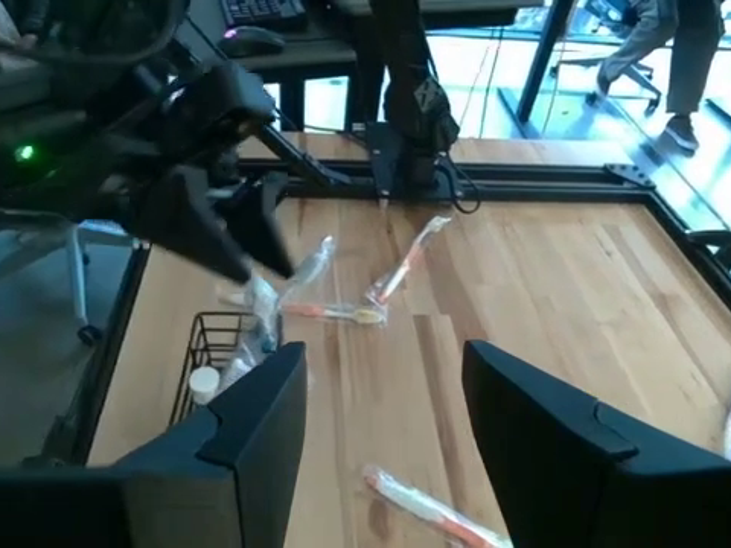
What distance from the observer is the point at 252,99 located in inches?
12.80

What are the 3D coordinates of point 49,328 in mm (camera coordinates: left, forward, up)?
(996, 1501, -170)

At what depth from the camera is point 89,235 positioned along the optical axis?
1521mm

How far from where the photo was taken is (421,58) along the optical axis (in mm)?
577

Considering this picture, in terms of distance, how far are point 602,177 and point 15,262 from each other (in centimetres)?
162.5

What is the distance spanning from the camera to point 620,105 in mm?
3042

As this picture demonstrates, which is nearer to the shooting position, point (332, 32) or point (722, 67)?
point (332, 32)

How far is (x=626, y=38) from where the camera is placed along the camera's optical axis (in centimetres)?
273.6

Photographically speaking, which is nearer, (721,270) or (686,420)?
(686,420)

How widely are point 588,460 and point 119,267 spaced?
6.117 feet

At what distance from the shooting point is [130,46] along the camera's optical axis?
0.987 feet

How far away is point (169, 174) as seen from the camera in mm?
286

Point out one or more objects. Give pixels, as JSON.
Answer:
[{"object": "rack", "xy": [217, 358]}]

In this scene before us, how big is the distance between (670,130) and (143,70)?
3203 millimetres

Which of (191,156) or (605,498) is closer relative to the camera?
(605,498)

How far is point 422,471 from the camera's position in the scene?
1.449 feet

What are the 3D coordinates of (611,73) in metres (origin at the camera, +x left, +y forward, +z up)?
(-1.429, 2.898, 1.166)

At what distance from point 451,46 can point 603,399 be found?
3224mm
